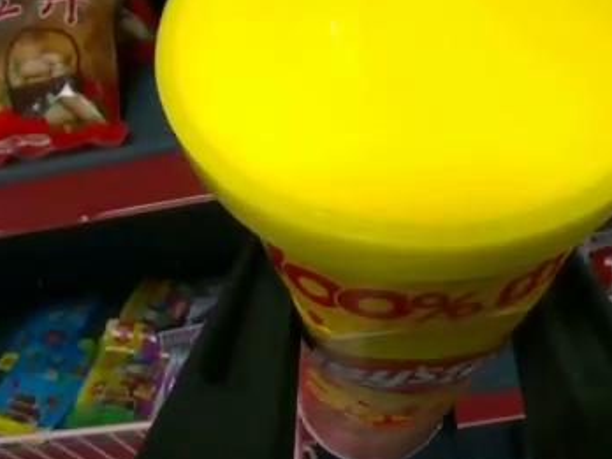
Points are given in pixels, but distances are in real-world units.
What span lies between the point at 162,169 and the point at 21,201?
0.406ft

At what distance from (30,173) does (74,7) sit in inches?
5.71

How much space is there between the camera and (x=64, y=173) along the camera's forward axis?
462 millimetres

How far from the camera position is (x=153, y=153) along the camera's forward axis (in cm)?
44.3

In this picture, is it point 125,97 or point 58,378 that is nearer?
point 125,97

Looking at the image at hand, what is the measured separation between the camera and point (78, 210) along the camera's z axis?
0.47 metres

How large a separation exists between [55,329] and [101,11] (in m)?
0.59

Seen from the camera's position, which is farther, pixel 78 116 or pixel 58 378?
pixel 58 378

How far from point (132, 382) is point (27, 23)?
50.2 cm

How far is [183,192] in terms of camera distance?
44.7 centimetres

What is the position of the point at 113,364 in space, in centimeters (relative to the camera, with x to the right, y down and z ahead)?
(-27.6, 19.8, 84.7)

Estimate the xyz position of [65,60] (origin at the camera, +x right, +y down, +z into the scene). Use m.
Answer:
(-0.191, -0.135, 0.475)

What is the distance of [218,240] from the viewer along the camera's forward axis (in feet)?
3.09

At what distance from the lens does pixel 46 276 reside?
3.334 feet

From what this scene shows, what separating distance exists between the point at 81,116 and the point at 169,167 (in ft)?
0.30

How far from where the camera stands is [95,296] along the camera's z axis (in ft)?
3.22

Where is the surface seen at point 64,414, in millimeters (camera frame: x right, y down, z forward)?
(-340, 263, 834)

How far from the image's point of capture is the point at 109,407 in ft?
2.62

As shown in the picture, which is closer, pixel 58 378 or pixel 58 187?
pixel 58 187

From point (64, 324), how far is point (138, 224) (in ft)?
0.68

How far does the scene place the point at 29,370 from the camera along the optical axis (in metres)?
0.89
